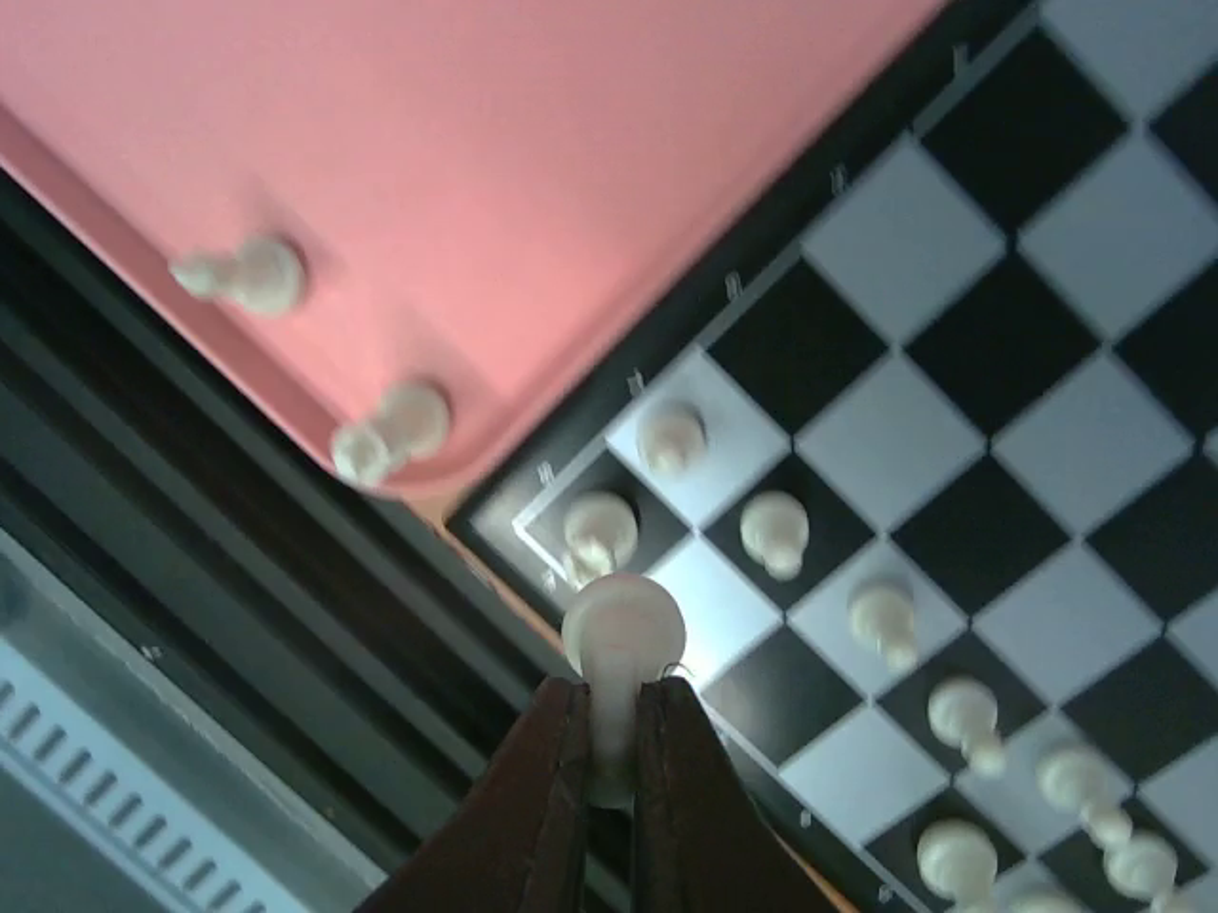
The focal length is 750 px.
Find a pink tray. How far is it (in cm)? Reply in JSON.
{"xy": [491, 175], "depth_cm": 18.3}
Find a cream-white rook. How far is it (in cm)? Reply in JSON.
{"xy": [962, 708], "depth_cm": 17.9}
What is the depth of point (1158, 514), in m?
0.171
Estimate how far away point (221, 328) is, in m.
0.195
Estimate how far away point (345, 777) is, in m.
0.238
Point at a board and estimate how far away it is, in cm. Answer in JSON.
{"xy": [948, 341], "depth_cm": 16.8}
